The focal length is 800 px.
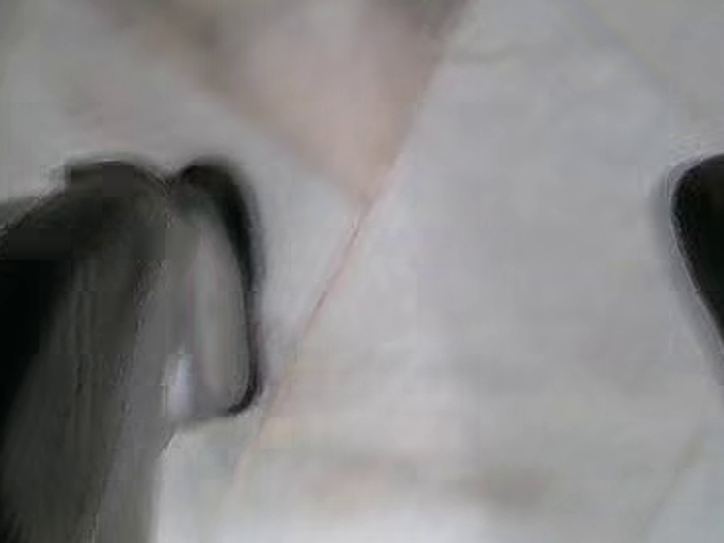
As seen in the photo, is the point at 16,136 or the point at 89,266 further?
the point at 16,136

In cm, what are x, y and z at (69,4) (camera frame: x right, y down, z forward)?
(-21.8, -19.9, 55.7)

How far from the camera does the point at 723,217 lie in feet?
0.308

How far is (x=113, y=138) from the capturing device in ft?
1.900

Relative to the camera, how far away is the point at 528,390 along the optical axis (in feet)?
2.152

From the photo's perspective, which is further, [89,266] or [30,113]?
[30,113]

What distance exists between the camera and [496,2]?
0.593m

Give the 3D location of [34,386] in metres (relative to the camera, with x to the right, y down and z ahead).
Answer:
(-0.026, 0.009, 0.061)

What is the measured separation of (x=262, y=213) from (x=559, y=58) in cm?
25.8

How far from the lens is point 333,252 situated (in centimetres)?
61.6

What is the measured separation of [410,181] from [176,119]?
0.610 ft

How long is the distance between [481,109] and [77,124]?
1.012 feet

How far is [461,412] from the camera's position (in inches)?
25.71

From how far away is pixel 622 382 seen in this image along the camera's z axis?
66.4 cm

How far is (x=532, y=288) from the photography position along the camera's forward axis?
0.640 metres

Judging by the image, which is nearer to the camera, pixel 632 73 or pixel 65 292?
pixel 65 292

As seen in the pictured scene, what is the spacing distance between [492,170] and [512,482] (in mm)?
254

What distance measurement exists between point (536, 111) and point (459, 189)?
8.5 centimetres

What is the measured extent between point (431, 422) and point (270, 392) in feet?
0.430

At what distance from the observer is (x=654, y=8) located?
0.608m

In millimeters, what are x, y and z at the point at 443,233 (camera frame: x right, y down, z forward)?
(63, -31, 623)
